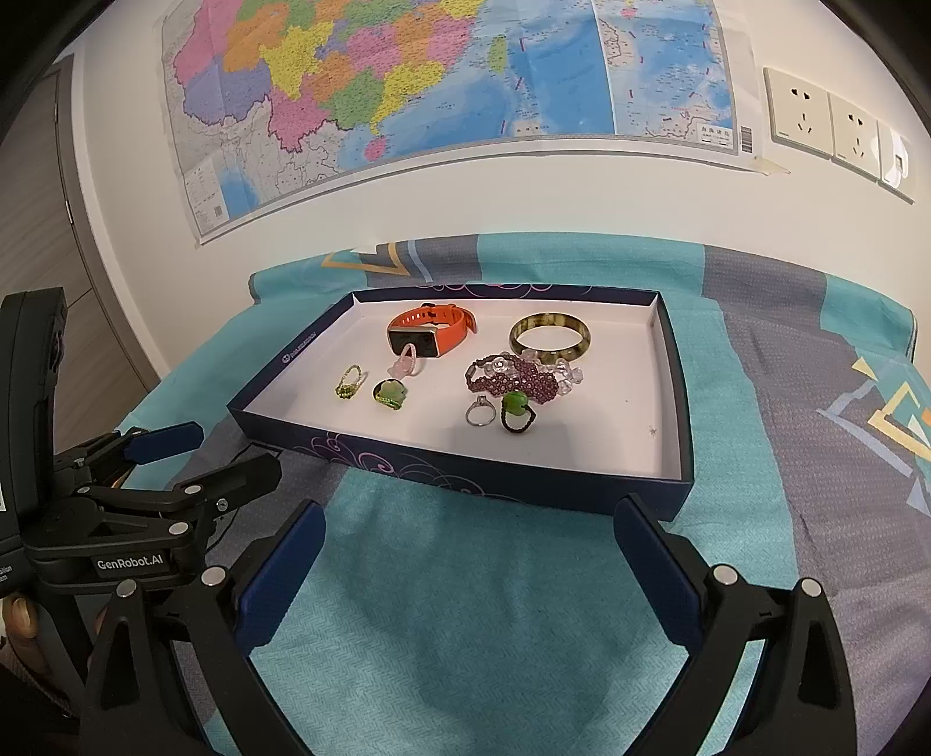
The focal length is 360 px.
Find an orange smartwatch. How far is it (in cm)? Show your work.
Position in the image: (454, 316)
Edges: (392, 347), (470, 312)
Size in the image = sqrt((470 - 392)^2 + (347 - 312)^2) = 85 px
True size: about 7.1 cm
Distance = focal length * true size / size in the image = 360 * 7.1 / 85 = 30.1 cm
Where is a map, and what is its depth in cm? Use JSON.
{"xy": [327, 114], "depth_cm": 32.4}
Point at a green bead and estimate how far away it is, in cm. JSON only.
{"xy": [515, 400], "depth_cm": 20.7}
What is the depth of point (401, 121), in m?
0.317
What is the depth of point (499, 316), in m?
0.304
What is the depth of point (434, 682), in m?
0.109
